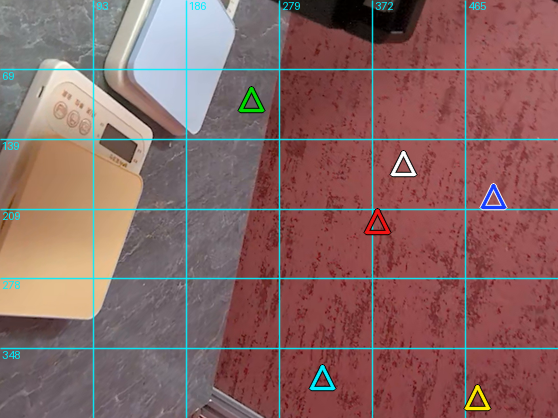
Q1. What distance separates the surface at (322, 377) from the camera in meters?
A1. 0.732 m.

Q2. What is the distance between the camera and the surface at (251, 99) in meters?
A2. 0.632 m.

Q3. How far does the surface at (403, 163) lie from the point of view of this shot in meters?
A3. 0.678 m.

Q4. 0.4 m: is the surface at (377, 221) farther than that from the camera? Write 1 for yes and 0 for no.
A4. 1

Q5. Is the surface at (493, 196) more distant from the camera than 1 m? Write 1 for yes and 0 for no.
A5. 0

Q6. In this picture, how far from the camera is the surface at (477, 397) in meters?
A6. 0.659 m.

